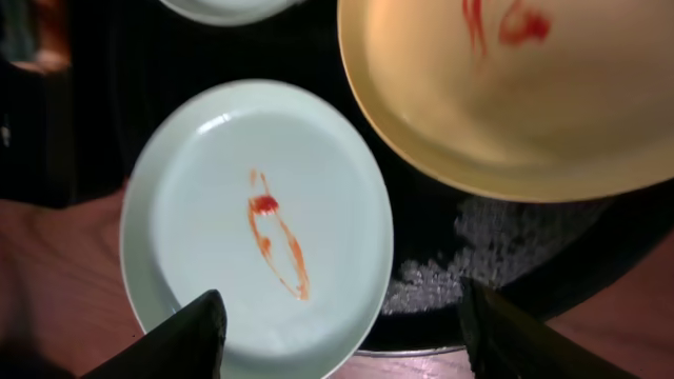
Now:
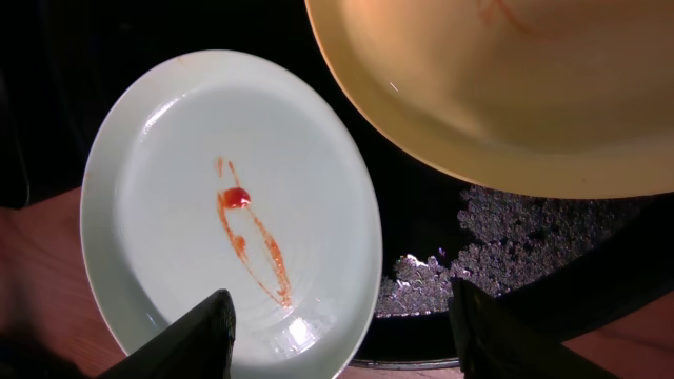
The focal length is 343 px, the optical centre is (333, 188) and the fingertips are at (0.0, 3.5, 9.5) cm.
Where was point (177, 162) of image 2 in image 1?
[214, 172]
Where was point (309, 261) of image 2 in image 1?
[326, 260]
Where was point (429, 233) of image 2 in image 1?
[429, 239]
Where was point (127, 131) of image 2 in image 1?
[173, 143]
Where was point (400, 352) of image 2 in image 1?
[403, 342]
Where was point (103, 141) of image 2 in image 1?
[152, 150]
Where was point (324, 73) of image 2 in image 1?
[348, 104]
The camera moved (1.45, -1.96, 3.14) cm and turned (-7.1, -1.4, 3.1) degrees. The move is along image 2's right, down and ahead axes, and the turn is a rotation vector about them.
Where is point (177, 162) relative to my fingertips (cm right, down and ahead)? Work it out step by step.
In image 1: (214, 172)
Lens distortion: small
With the camera's turn undone = (214, 172) rotated by (7.1, 1.4, -3.1) degrees = (220, 136)
Disparity in x = 220 - 177 = 43 px
Pixels from centre = 220 - 333 = -113 px
Depth = (focal length * move right - pixels from centre * move ahead) / disparity = (343 * 1.45 - (-113) * 3.14) / 43 = (497.35 - (-354.82)) / 43 = 852.17 / 43 = 19.8 cm
Right of the camera = (x - centre x) * depth / focal length = (177 - 333) * 19.8 / 343 = -9.0 cm
Down from the camera = (y - centre y) * depth / focal length = (162 - 188) * 19.8 / 343 = -1.5 cm
From the fingertips = (right, down, depth) - fingertips = (-9.0, -1.5, 19.8) - (0.0, 3.5, 9.5) = (-9.0, -5.0, 10.3) cm
Between the fingers? no
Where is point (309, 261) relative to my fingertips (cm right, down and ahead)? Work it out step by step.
In image 1: (326, 260)
Lens distortion: small
With the camera's turn undone = (326, 260) rotated by (7.1, 1.4, -3.1) degrees = (337, 217)
Disparity in y = 217 - 261 = -44 px
Pixels from centre = 217 - 188 = 29 px
Depth = (focal length * move down - pixels from centre * move ahead) / disparity = (343 * (-1.96) - 29 * 3.14) / (-44) = (-672.28 - 91.06) / (-44) = -763.34 / (-44) = 17.3 cm
Right of the camera = (x - centre x) * depth / focal length = (309 - 333) * 17.3 / 343 = -1.2 cm
Down from the camera = (y - centre y) * depth / focal length = (261 - 188) * 17.3 / 343 = 3.7 cm
From the fingertips = (right, down, depth) - fingertips = (-1.2, 3.7, 17.3) - (0.0, 3.5, 9.5) = (-1.2, 0.2, 7.8) cm
Between the fingers? no
